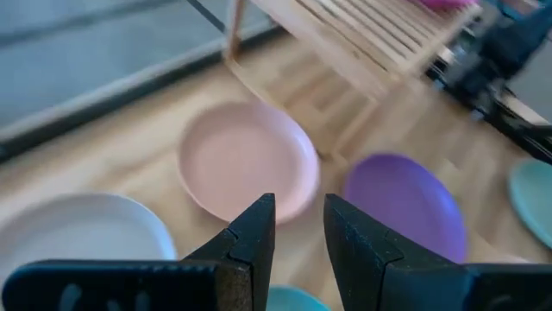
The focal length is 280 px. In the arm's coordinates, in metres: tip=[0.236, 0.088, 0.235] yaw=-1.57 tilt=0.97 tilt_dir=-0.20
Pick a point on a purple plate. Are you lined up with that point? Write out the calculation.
Purple plate: at (392, 189)
Spot straight below the gripper: (225, 296)
Error right in the image ≈ 0.251 m
Error up in the image ≈ 0.165 m
Image right, in the arm's axes = (cos(yaw), sin(yaw)) = (cos(-1.57), sin(-1.57)) = (0.001, -1.000)
Image up, in the arm's axes = (-sin(yaw), cos(yaw)) = (1.000, 0.001)
Move = error right × image right + error up × image up = 0.251 × (0.001, -1.000) + 0.165 × (1.000, 0.001) = (0.165, -0.251) m
Target = tip + move = (0.236, 0.088) + (0.165, -0.251) = (0.401, -0.163) m
Length of the move = √(0.165² + (-0.251)²) = 0.300 m
Lined up (within 0.02 m)? 0.300 ≥ 0.02, so no
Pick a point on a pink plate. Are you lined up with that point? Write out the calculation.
Pink plate: at (247, 156)
Spot straight below the gripper: (225, 296)
Error right in the image ≈ 0.013 m
Error up in the image ≈ 0.187 m
Image right, in the arm's axes = (cos(yaw), sin(yaw)) = (cos(-1.57), sin(-1.57)) = (0.001, -1.000)
Image up, in the arm's axes = (-sin(yaw), cos(yaw)) = (1.000, 0.001)
Move = error right × image right + error up × image up = 0.013 × (0.001, -1.000) + 0.187 × (1.000, 0.001) = (0.187, -0.013) m
Target = tip + move = (0.236, 0.088) + (0.187, -0.013) = (0.423, 0.075) m
Length of the move = √(0.187² + (-0.013)²) = 0.187 m
Lined up (within 0.02 m)? 0.187 ≥ 0.02, so no
